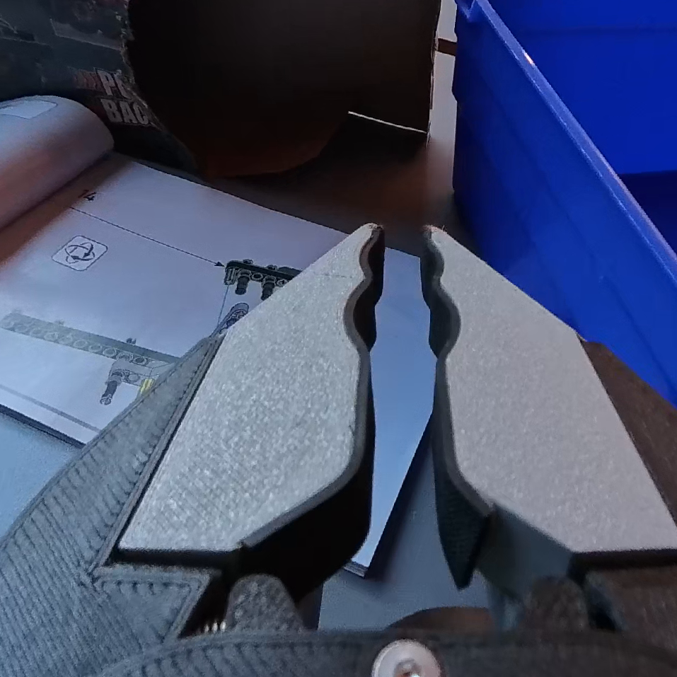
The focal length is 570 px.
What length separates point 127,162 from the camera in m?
0.287

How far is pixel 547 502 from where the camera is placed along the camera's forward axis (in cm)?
6.9

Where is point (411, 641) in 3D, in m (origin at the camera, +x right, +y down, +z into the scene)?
(0.007, 0.028, 0.055)

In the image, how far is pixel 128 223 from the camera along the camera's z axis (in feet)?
0.853

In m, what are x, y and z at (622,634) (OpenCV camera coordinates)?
(0.029, 0.029, 0.057)

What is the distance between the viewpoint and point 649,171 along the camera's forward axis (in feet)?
0.922

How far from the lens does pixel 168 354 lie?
21.8cm

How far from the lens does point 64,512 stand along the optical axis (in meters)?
0.074

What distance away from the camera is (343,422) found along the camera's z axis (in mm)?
82

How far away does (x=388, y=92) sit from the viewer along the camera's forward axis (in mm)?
286

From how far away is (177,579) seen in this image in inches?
2.63

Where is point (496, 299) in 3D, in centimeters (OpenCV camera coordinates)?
(3.0, -0.8, 10.3)
